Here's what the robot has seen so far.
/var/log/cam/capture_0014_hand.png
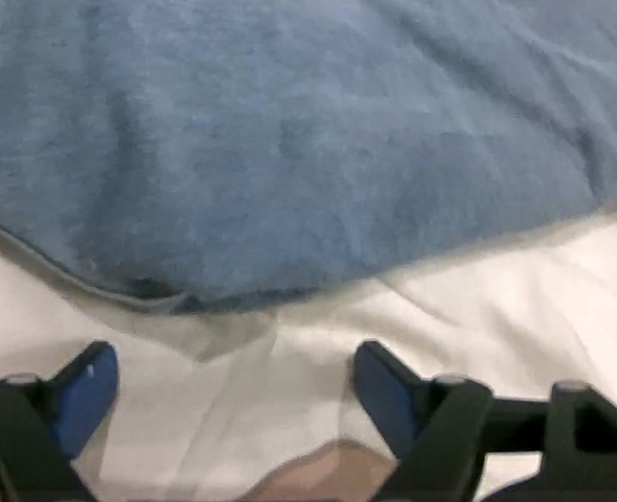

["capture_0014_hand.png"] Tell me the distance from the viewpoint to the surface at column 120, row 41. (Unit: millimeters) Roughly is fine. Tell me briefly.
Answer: About 165 millimeters.
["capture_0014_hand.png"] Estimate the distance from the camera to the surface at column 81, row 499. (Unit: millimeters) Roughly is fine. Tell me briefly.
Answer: Roughly 65 millimeters.
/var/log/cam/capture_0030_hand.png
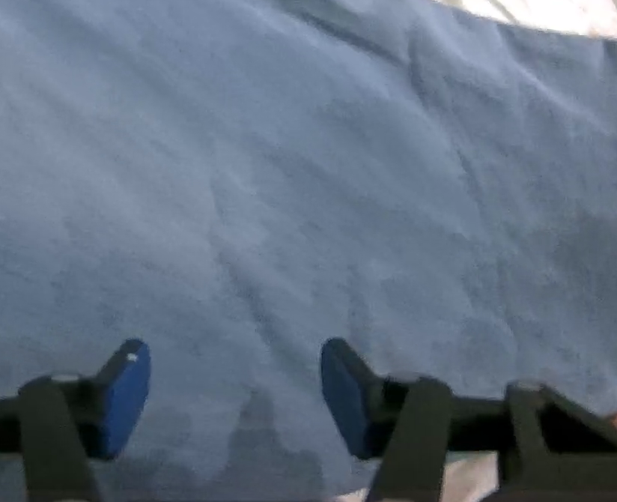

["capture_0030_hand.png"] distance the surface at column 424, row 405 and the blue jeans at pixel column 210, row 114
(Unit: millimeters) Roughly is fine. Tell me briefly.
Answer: approx 204 millimeters
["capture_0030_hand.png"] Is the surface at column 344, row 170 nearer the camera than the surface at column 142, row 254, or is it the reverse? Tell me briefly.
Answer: Closer: the surface at column 142, row 254
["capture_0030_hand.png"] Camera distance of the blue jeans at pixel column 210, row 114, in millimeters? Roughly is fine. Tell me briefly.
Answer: Approximately 265 millimeters.
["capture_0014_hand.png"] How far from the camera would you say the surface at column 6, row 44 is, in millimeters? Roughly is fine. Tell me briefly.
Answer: Somewhere near 159 millimeters.
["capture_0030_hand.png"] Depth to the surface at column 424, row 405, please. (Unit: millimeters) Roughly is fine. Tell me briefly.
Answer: It's roughly 99 millimeters from the lens.
